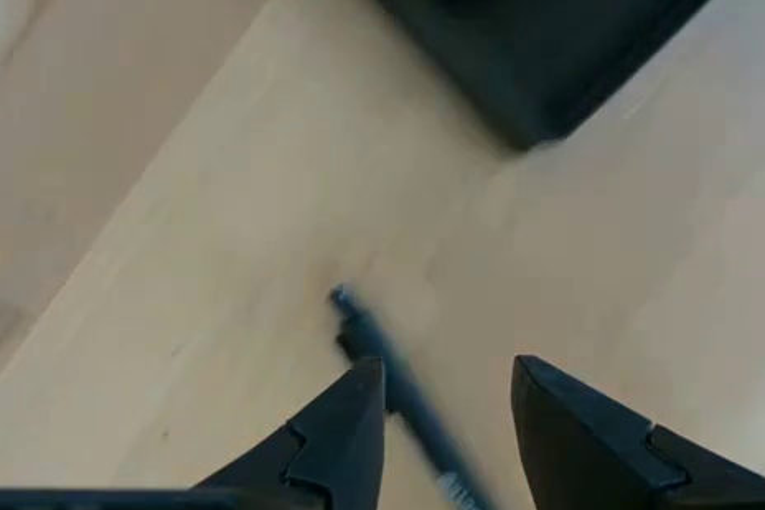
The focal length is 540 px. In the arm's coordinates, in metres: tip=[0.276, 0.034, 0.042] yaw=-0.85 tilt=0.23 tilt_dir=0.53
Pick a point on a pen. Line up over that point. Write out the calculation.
Pen: pixel (416, 423)
Going straight down, the gripper lands at: (413, 332)
Offset right in the image ≈ 0.001 m
Offset up in the image ≈ -0.029 m
Image right, in the arm's axes = (cos(yaw), sin(yaw)) = (cos(-0.85), sin(-0.85)) = (0.660, -0.751)
Image up, in the arm's axes = (-sin(yaw), cos(yaw)) = (0.751, 0.660)
Move = offset right × image right + offset up × image up = 0.001 × (0.660, -0.751) + (-0.029) × (0.751, 0.660) = (-0.021, -0.020) m
Target = tip + move = (0.276, 0.034) + (-0.021, -0.020) = (0.255, 0.014) m
Distance to move = √((-0.021)² + (-0.020)²) = 0.029 m
Lined up already (within 0.02 m)? 0.029 ≥ 0.02, so no
